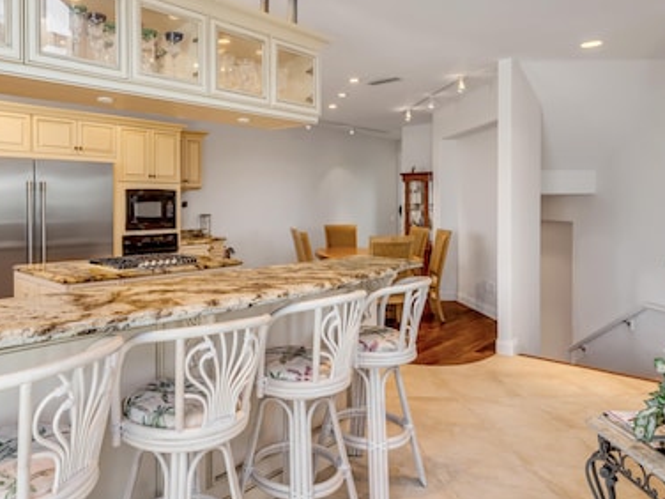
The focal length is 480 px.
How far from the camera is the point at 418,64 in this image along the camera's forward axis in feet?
15.1

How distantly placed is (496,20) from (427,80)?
66.1 inches

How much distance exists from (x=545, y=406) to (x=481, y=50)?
2.87 meters

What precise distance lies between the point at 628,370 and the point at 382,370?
4.73 metres

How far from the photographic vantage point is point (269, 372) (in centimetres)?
182

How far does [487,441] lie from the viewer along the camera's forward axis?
3014mm

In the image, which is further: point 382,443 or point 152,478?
point 382,443

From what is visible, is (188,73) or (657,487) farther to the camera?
(657,487)

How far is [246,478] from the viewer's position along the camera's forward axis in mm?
1932

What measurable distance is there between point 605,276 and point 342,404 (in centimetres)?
408

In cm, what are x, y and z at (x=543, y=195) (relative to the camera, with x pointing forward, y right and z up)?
(605, 241, 67)

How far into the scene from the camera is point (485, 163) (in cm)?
643

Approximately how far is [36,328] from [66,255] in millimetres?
3236

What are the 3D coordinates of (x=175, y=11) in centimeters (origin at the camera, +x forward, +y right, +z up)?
(200, -71, 108)

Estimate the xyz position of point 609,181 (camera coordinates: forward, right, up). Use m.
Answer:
(5.59, 2.88, 0.76)

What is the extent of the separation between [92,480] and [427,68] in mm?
4555

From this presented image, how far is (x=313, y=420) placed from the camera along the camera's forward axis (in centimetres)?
274

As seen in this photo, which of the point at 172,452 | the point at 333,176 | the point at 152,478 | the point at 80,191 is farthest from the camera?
the point at 333,176

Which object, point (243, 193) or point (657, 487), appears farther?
point (243, 193)

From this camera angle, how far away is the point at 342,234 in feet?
23.2

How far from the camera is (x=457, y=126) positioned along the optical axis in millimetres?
6250

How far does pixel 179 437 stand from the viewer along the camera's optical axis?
1325mm

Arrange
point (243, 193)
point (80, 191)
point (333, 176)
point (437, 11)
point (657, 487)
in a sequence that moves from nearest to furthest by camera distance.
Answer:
point (657, 487), point (437, 11), point (80, 191), point (243, 193), point (333, 176)
